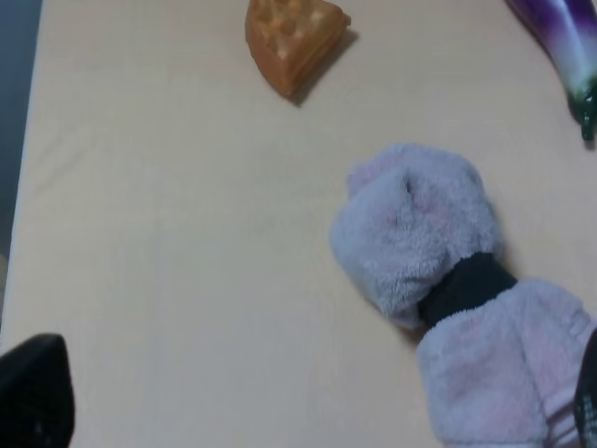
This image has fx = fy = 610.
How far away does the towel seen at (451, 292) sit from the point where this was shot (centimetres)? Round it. Close to 33 cm.
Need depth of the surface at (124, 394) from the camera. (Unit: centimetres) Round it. Roughly 38 cm from the viewpoint.
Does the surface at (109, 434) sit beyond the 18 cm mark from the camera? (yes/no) yes
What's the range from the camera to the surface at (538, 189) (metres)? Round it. Approximately 0.42 m.
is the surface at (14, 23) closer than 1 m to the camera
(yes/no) yes
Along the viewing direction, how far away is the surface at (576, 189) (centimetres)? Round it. Somewhere near 42 cm.
